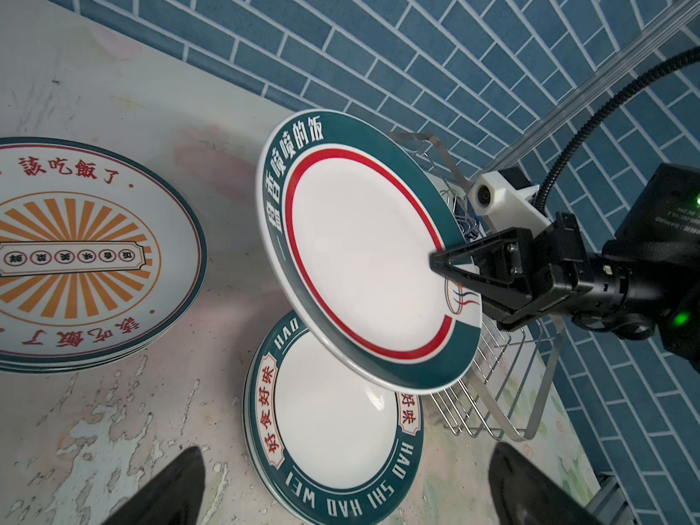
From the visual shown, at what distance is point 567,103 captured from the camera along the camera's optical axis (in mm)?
736

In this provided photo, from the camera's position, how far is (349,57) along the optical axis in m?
0.535

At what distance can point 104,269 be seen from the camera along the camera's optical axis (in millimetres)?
233

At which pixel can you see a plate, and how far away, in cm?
[364, 254], 21.6 cm

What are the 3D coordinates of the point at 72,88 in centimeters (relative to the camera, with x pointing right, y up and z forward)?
(-29.9, 17.5, 32.8)

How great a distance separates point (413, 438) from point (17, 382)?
0.344 meters

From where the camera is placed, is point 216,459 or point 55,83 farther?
point 55,83

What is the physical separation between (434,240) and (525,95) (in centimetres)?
64.2

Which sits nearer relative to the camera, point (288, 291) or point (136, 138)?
point (288, 291)

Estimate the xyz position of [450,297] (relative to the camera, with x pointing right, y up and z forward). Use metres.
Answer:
(0.082, -0.029, 0.242)

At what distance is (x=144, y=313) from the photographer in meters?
0.230

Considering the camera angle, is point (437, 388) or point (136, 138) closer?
point (437, 388)

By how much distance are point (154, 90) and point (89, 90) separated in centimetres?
6.9

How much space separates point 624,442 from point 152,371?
2.890ft

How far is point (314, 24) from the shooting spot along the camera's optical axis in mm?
483

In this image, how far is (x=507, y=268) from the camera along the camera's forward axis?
0.813 ft

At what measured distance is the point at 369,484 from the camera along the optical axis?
0.273 metres

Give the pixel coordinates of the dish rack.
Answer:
(509, 409)

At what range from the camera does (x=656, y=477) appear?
566 mm
